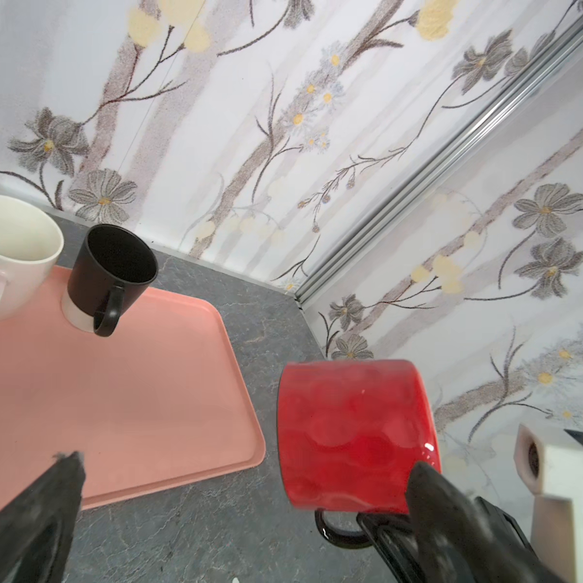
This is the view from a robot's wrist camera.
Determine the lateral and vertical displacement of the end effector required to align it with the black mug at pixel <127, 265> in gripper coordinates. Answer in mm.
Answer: Move the gripper 143 mm left and 74 mm down.
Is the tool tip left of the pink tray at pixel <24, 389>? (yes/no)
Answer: No.
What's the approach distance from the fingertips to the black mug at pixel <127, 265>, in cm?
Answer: Still 32.3 cm.
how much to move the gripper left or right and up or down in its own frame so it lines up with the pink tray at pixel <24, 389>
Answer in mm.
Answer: You'd move 210 mm left and 136 mm down.
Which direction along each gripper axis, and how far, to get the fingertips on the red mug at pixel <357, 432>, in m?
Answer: In the end effector's frame, the offset from the fingertips to the red mug at pixel <357, 432> is 0.064 m right, 0.059 m down and 0.065 m forward.
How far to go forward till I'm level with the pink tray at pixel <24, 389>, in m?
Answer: Close to 0.182 m.
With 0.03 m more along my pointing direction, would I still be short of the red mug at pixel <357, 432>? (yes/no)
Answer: Yes.
